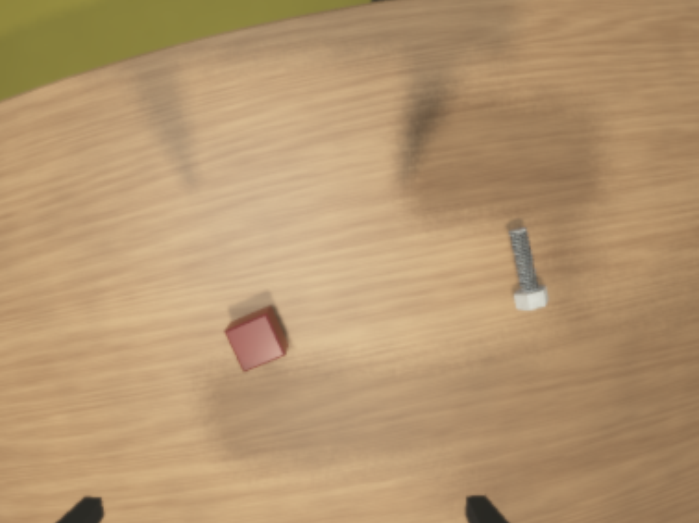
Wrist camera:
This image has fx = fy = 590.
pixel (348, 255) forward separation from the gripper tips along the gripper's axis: 18 cm
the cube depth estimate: 28 cm
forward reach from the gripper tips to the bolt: 17 cm
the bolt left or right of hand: Right
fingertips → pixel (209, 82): 22 cm
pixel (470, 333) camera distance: 30 cm
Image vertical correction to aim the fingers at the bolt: Up
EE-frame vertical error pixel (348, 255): Up: 4 cm
